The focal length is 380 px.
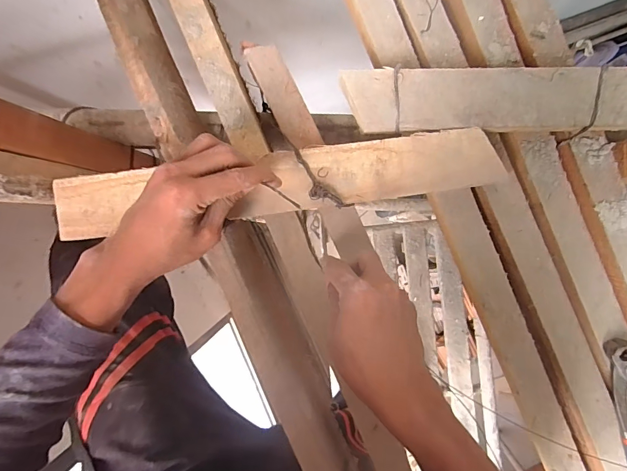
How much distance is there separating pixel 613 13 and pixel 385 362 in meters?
1.80

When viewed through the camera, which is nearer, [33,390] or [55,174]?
[33,390]

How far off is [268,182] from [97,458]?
0.37 m

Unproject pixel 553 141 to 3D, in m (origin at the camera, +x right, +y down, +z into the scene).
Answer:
(0.252, -0.099, 0.371)

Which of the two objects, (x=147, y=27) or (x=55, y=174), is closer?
(x=55, y=174)

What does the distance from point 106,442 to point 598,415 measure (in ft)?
1.76

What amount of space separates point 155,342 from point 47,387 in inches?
9.78

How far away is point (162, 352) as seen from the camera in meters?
0.53

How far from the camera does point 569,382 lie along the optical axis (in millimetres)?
389

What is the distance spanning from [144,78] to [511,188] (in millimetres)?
391

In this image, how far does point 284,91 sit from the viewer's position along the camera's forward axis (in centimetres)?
39.7

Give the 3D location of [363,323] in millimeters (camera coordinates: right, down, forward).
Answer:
(38, 63, 278)

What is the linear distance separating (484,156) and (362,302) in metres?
0.19

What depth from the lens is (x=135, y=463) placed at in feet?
1.47

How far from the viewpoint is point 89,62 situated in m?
0.69

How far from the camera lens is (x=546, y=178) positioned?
373 mm

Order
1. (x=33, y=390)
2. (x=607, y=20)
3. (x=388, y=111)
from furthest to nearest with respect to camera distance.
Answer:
(x=607, y=20), (x=388, y=111), (x=33, y=390)

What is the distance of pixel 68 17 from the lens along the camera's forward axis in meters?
0.56

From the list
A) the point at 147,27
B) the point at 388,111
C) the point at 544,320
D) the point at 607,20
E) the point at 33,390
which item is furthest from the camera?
the point at 607,20

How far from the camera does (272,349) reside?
15.80 inches

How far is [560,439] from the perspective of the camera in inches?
15.69

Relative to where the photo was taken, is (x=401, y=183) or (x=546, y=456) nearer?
(x=401, y=183)

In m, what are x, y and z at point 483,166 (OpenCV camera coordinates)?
(0.162, -0.066, 0.345)
